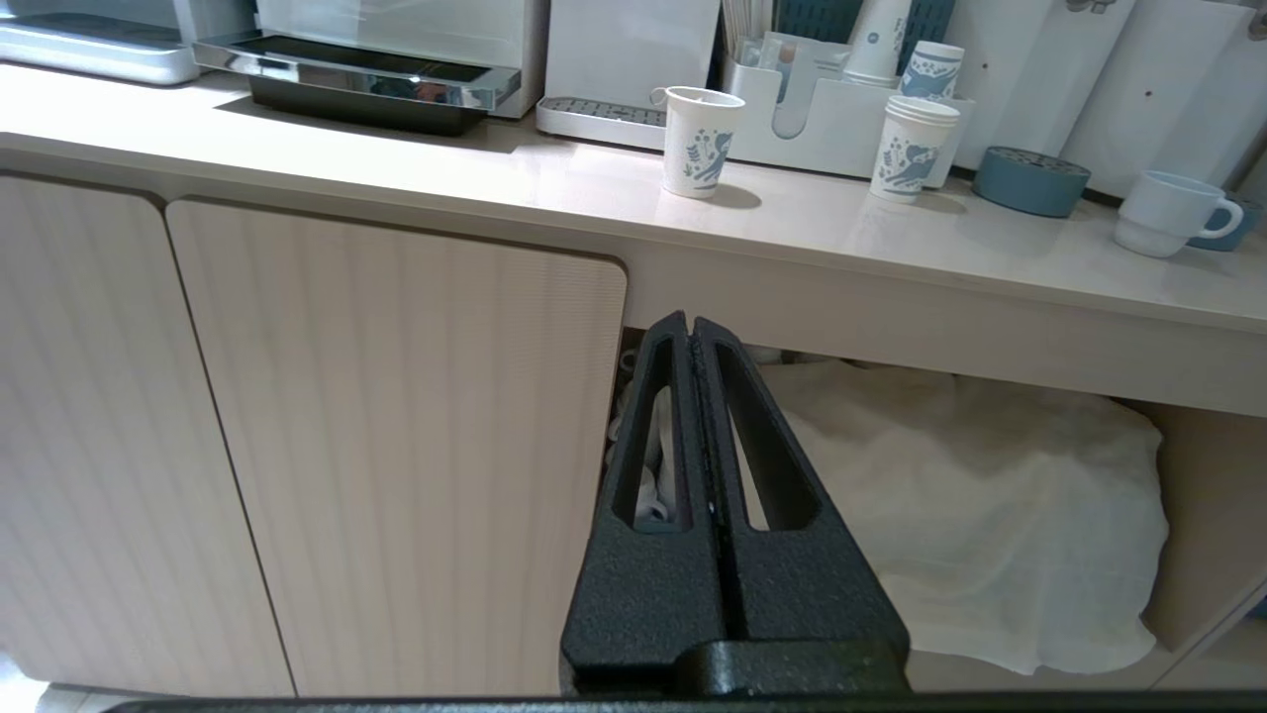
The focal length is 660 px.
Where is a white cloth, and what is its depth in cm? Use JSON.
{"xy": [987, 476], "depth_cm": 84.3}
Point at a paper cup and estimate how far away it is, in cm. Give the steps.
Position in the image: (930, 75)
Endpoints: (907, 65), (956, 77)
Span in the image = √((956 − 907)² + (77 − 65)²) = 50 px
Actual span ≈ 5.5 cm
Distance from the camera = focal length × actual span / span in the image = 660 × 5.5 / 50 = 72.6 cm
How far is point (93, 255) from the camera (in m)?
0.588
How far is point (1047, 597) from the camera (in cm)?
85.8
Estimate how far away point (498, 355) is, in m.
0.627
